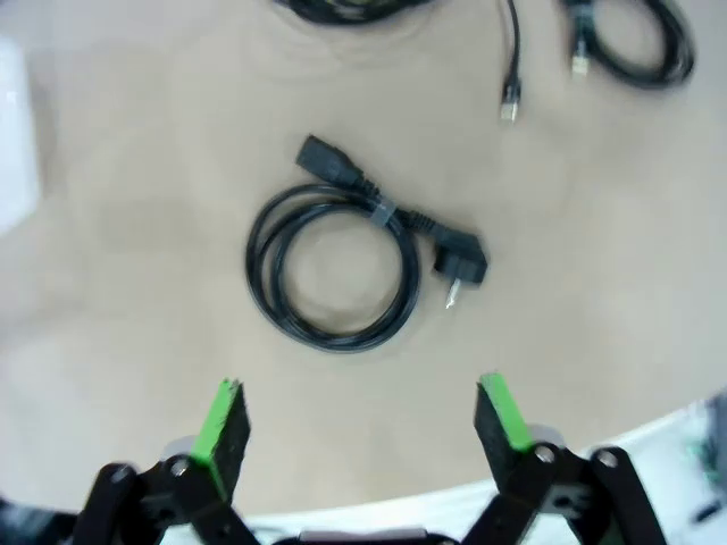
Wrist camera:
Operator: Work out how much farther the power plug at 335,278 lies from the camera than pixel 492,429 does.
[a] 328 millimetres [b] 185 millimetres
Robot: [b] 185 millimetres
Operator: Give the depth of pixel 443,404 relative to the camera.
[a] 522 millimetres [b] 206 millimetres [c] 328 millimetres
Robot: [c] 328 millimetres
Operator: For this photo, is pixel 89,433 or pixel 110,158 closer to the camera?
[a] pixel 110,158 [b] pixel 89,433
Robot: [a] pixel 110,158
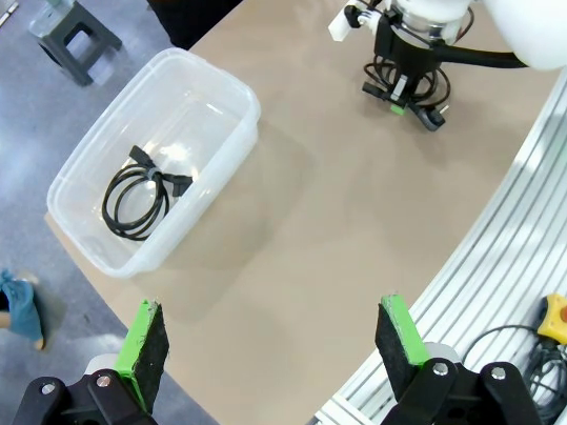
Operator: Give the depth of the yellow stop button at 566,315 relative to the camera.
[a] 300 millimetres [b] 537 millimetres
Robot: [b] 537 millimetres
Operator: For this photo, is pixel 4,205 or pixel 338,55 closer to the camera?
[a] pixel 4,205 [b] pixel 338,55
Robot: [b] pixel 338,55
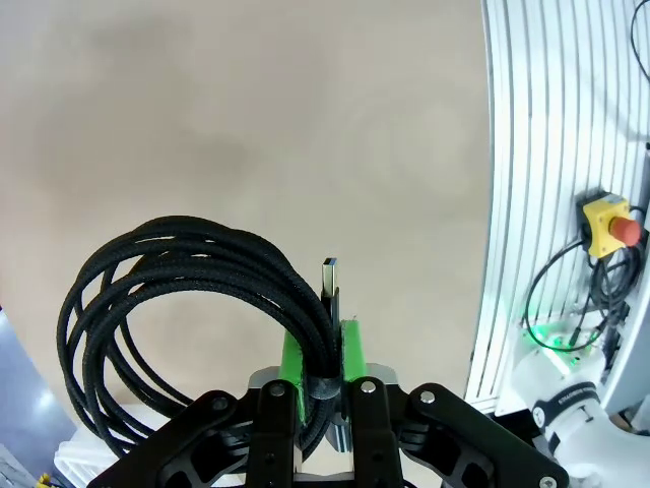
Operator: Give the depth of pixel 353,41 relative to the camera.
[a] 164 millimetres [b] 254 millimetres
Robot: [b] 254 millimetres
Operator: For this photo, is pixel 622,206 or pixel 466,41 closer to the camera?
[a] pixel 622,206 [b] pixel 466,41
Robot: [b] pixel 466,41
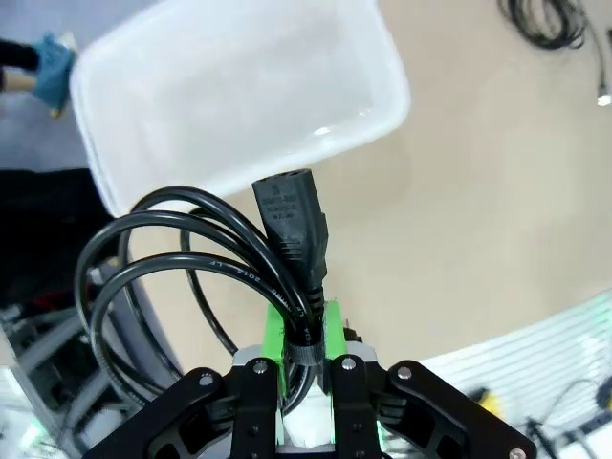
Operator: Give the depth of pixel 132,340 relative to the camera.
[a] 1521 millimetres [b] 2796 millimetres
Robot: [a] 1521 millimetres
Operator: For this photo, is pixel 132,59 or pixel 563,194 closer to the camera?
[a] pixel 132,59 [b] pixel 563,194
Robot: [a] pixel 132,59
